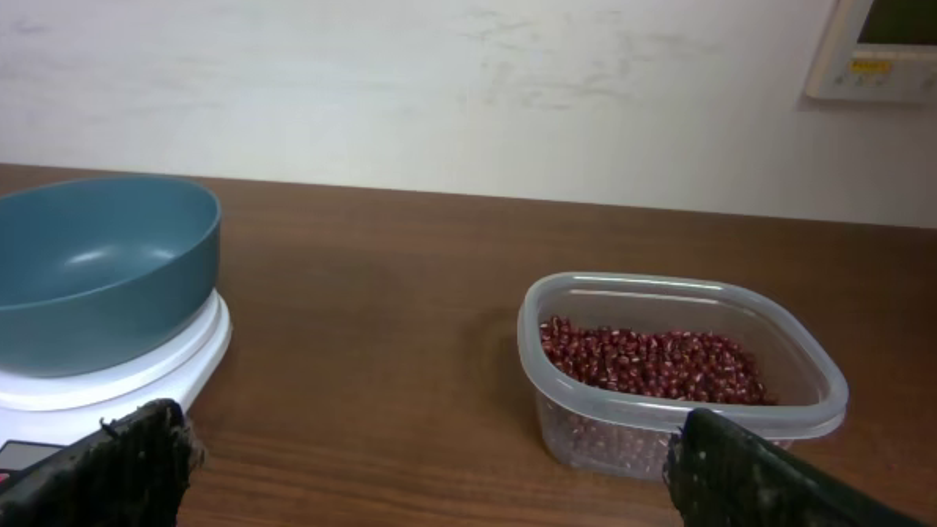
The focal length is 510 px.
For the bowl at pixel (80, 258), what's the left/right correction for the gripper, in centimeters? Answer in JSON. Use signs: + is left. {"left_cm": 26.5}
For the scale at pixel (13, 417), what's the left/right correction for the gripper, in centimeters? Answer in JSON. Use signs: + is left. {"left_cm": 23.9}
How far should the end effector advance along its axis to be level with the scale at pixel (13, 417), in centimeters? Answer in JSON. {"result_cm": 14.3}
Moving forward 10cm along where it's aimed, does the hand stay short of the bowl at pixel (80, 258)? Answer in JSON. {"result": true}
